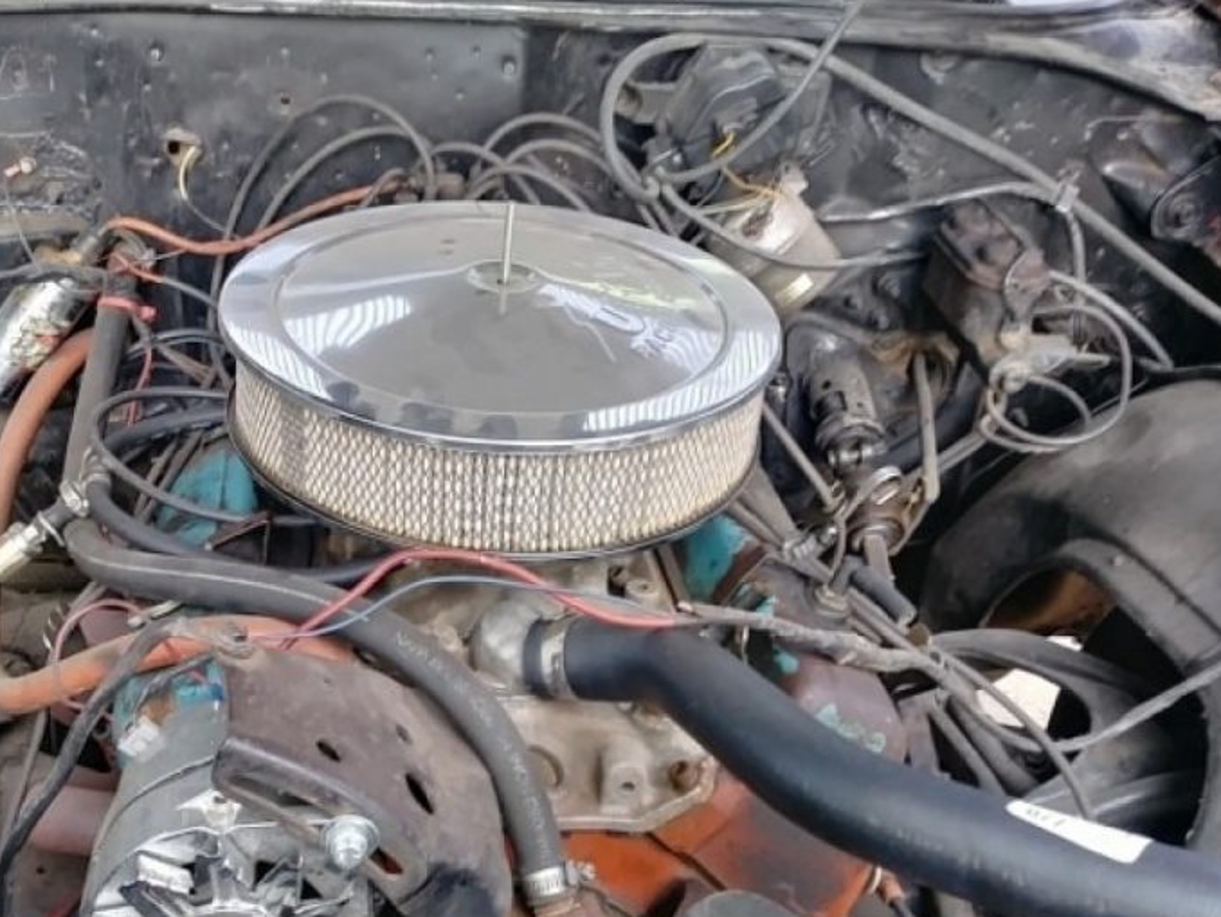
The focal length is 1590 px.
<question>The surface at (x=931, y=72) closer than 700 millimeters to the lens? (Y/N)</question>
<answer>N</answer>
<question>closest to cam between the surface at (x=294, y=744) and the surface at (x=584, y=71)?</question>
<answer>the surface at (x=294, y=744)</answer>
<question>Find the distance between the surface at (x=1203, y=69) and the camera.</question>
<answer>around 1371 millimeters</answer>
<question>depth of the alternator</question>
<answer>around 888 millimeters</answer>
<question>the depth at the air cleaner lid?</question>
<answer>around 947 millimeters</answer>
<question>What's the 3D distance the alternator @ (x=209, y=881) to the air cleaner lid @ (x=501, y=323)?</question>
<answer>around 367 millimeters</answer>
